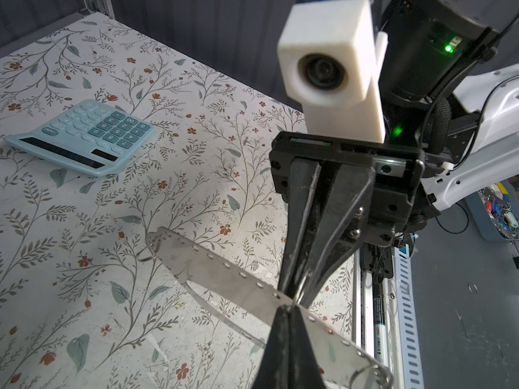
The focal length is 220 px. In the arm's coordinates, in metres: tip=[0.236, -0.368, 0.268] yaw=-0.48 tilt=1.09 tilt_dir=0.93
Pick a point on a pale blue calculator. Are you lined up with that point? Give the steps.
Pale blue calculator: pixel (83, 138)
Where the gripper would land, going straight down: (227, 344)
Offset right in the image ≈ -0.255 m
Offset up in the image ≈ 0.245 m
Image right, in the arm's axes = (cos(yaw), sin(yaw)) = (cos(-0.48), sin(-0.48)) = (0.887, -0.462)
Image up, in the arm's axes = (-sin(yaw), cos(yaw)) = (0.462, 0.887)
Move = offset right · image right + offset up · image up = -0.255 · (0.887, -0.462) + 0.245 · (0.462, 0.887) = (-0.113, 0.335) m
Target = tip + move = (0.236, -0.368) + (-0.113, 0.335) = (0.123, -0.033) m
Distance to move = √((-0.113)² + 0.335²) = 0.354 m
Lined up (within 0.02 m)? 0.354 ≥ 0.02, so no
